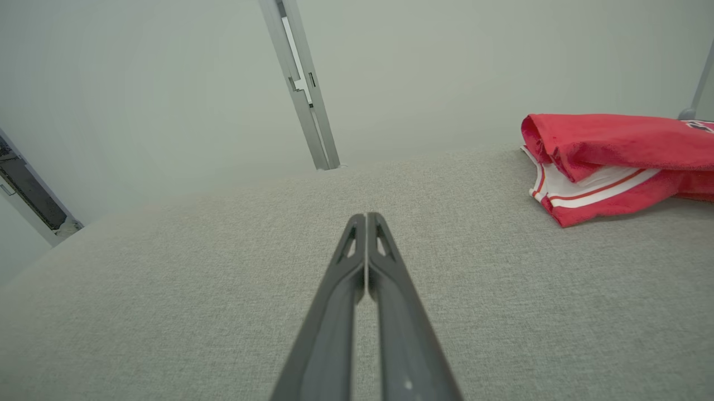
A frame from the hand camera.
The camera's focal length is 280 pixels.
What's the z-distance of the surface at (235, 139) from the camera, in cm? Roughly 80.5 cm from the viewpoint.
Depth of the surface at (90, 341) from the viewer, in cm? Its depth is about 25.7 cm.
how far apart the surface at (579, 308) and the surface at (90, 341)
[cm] Close to 42.8 cm.
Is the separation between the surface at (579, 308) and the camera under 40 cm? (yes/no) yes
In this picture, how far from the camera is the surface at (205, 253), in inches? Around 13.1 in.
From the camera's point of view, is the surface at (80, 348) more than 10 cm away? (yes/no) yes
